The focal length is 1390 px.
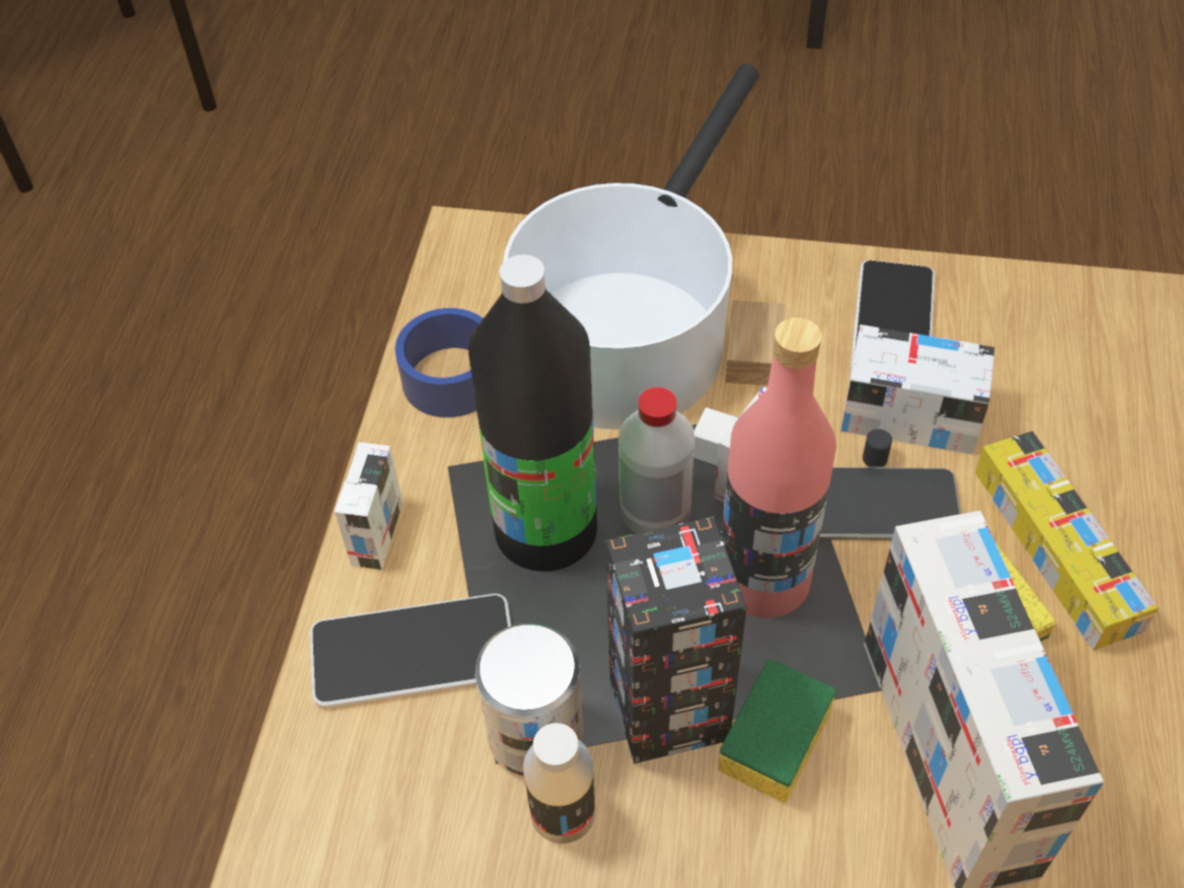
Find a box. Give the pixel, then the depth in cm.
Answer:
(977,705), 88.4 cm

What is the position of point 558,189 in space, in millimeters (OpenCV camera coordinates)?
(-61, -467, 2547)

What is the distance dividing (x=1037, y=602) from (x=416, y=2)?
2.212m

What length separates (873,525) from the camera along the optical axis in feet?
3.817

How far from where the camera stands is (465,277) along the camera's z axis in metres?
1.363

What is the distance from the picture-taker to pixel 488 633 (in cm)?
111.0

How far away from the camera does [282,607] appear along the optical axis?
202.3 cm

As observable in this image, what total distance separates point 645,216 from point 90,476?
1246mm

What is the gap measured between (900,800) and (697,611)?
25.9cm

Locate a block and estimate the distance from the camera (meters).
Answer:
[752,341], 1.261 meters

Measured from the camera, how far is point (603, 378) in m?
1.185

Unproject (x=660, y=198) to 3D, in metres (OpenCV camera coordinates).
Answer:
(0.063, -0.224, 1.268)

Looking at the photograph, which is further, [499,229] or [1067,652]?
[499,229]

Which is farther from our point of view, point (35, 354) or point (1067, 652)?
point (35, 354)

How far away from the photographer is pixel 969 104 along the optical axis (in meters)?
2.664

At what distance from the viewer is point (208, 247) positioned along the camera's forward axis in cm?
247.9

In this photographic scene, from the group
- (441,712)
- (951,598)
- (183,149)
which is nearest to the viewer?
(951,598)

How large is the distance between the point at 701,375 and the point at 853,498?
0.174 meters

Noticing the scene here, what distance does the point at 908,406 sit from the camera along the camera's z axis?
3.893 ft
